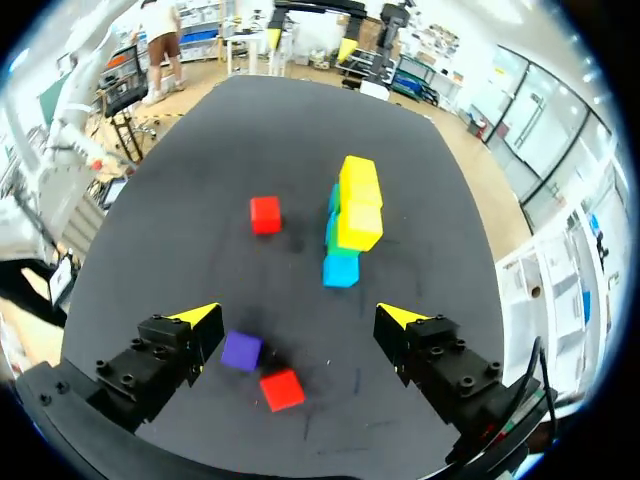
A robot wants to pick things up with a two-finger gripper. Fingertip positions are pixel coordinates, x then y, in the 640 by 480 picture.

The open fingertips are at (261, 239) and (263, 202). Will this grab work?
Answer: Yes

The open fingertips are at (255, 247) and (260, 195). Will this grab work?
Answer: Yes

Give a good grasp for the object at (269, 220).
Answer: [[243, 221], [287, 217]]

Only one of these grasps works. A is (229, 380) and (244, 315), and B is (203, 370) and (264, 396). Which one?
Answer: A

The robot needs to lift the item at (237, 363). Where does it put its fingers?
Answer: [[219, 342], [271, 358]]

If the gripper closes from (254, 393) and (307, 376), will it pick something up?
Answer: Yes

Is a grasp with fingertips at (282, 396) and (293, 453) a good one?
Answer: No

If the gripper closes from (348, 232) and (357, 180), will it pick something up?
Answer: No

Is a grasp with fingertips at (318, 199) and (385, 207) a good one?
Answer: Yes

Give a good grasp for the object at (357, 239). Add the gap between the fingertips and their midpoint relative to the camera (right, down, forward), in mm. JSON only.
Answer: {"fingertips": [[316, 204], [388, 220]], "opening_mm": 77, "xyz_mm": [48, -20, 207]}

